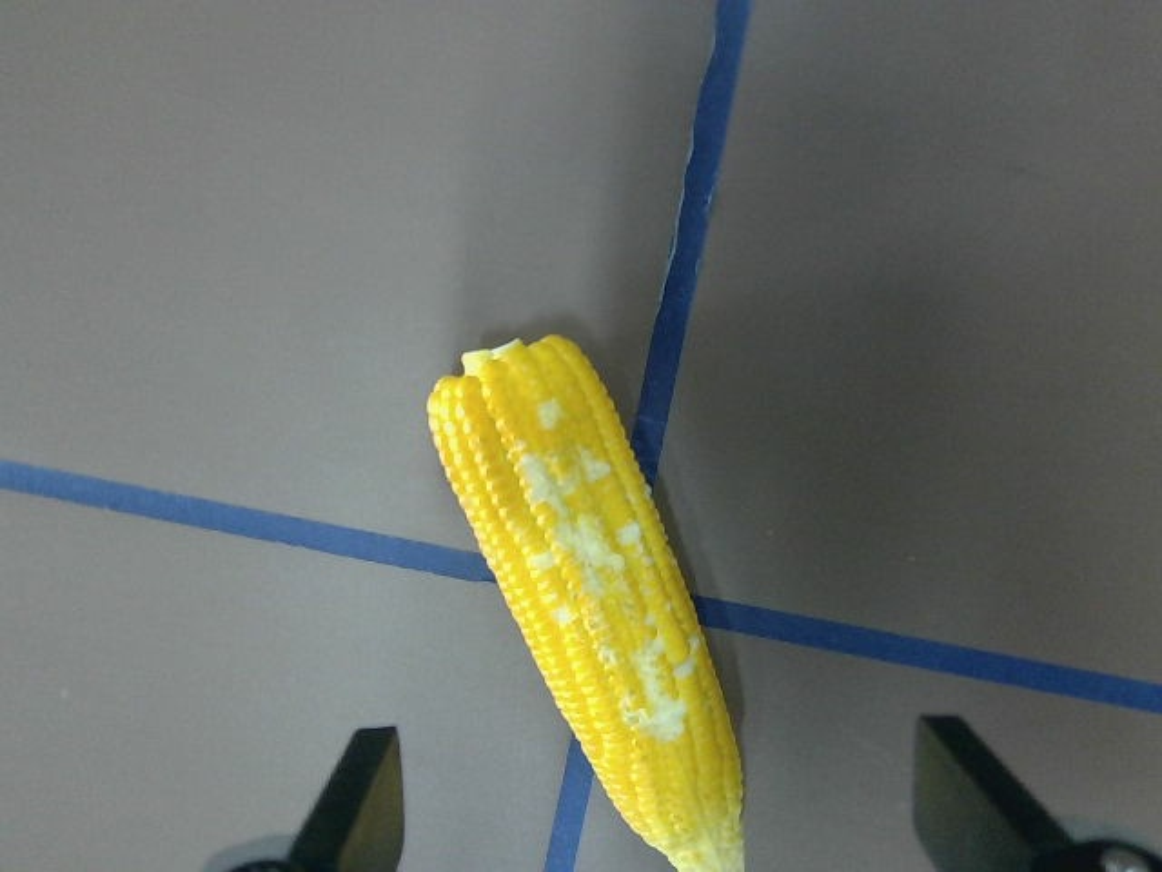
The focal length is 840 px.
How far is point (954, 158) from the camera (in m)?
0.25
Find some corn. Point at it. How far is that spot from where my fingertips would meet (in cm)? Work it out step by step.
Where the fingertips would meet: at (651, 741), depth ≈ 16.0 cm
Corn: at (581, 618), depth ≈ 22.8 cm
Forward = object depth - fingertip depth = 22.8 - 16.0 = 6.8 cm
Right of the fingertips ≈ -1.4 cm
Down from the fingertips ≈ -0.9 cm
Straight-line distance = sqrt(forward^2 + right^2 + down^2) = sqrt(6.8^2 + (-1.4)^2 + (-0.9)^2) = 7.0 cm
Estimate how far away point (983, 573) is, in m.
0.27
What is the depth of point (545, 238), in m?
0.26
